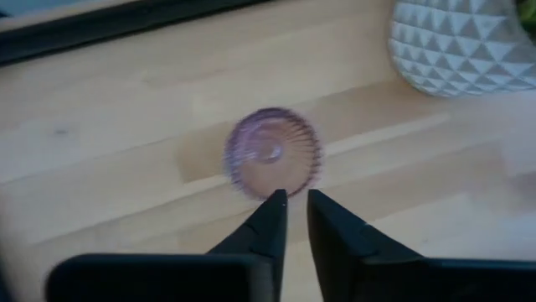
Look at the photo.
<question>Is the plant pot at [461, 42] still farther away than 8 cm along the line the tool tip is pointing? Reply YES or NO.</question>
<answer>YES</answer>
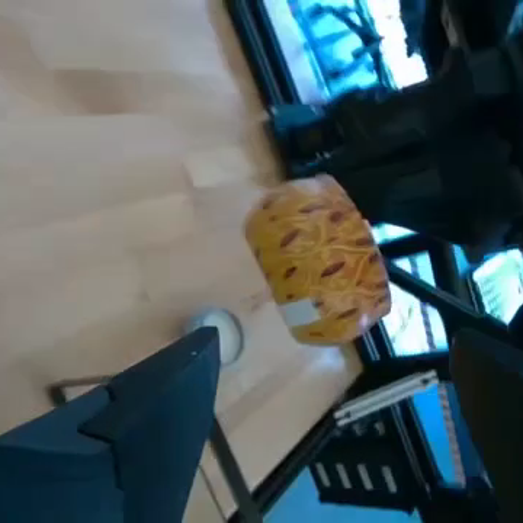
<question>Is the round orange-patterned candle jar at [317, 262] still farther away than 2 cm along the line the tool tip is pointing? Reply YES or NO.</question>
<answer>YES</answer>
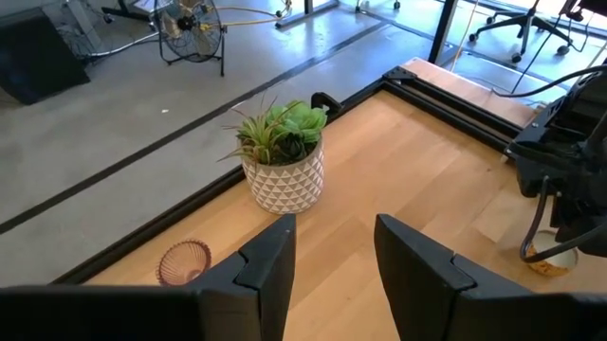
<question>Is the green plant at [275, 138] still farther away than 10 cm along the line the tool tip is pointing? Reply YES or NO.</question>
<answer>YES</answer>
